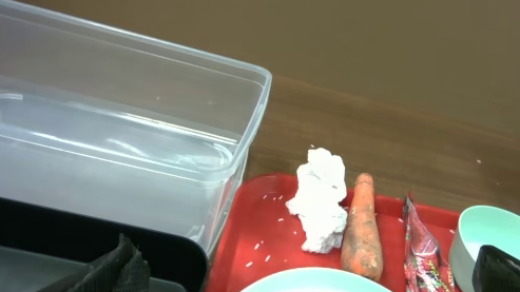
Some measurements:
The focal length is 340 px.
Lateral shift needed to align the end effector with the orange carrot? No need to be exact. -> Right: 4cm
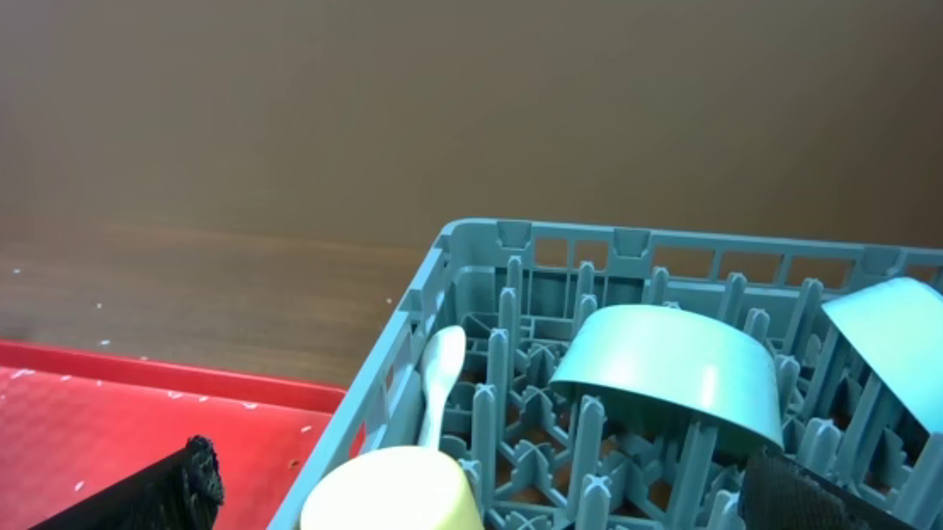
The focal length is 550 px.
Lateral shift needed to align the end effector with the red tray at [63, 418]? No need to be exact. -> Left: 29cm
